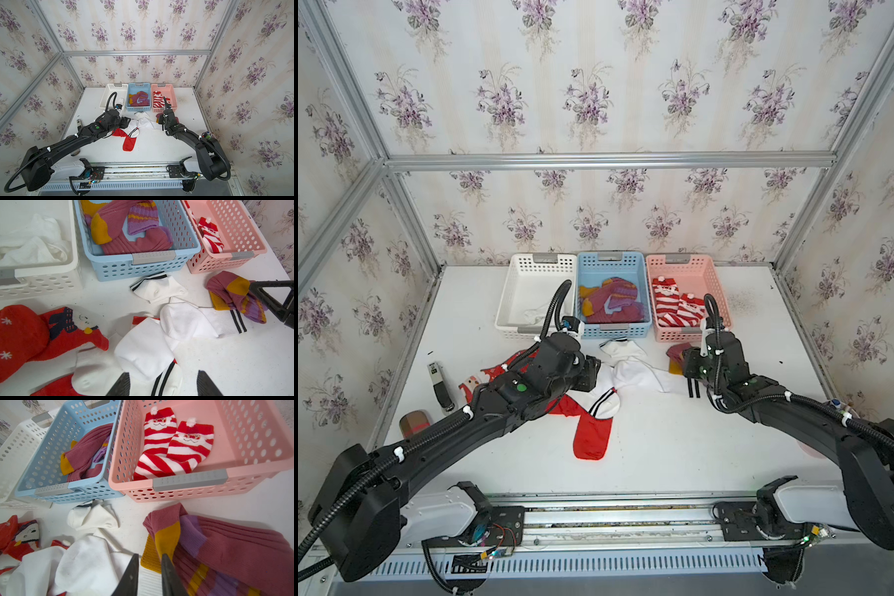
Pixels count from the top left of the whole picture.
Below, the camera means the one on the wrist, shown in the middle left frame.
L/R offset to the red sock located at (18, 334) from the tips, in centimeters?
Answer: left by 19.7
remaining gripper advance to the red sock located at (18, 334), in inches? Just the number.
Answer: 3.2
